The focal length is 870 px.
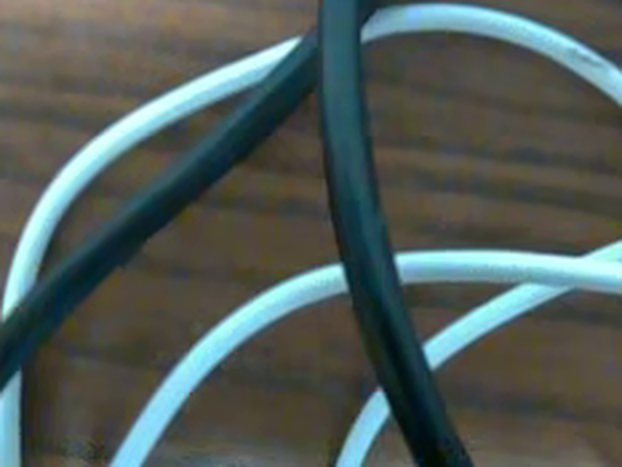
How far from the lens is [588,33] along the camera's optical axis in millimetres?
105

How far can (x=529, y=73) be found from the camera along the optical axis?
10.5 cm

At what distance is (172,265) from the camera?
4.15 inches

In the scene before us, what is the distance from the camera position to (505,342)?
106mm

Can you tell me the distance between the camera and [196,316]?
0.347ft

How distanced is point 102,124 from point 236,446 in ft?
0.138

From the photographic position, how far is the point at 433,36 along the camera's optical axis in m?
0.104

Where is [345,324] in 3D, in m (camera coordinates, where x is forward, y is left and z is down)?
(0.106, -0.004, 0.011)

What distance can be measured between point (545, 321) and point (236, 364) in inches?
1.52

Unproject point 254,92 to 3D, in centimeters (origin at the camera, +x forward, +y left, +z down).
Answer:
(10.4, 0.6, -1.7)

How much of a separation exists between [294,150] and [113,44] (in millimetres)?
24

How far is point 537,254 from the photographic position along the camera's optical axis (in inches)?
4.14

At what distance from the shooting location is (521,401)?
0.107 m

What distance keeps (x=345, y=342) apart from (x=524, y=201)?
28 millimetres

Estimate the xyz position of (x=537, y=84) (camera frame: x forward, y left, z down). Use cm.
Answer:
(10.5, -2.8, -1.8)

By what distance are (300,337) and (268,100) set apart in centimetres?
2.9

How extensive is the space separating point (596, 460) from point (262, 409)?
0.043 meters

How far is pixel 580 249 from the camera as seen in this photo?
106 mm
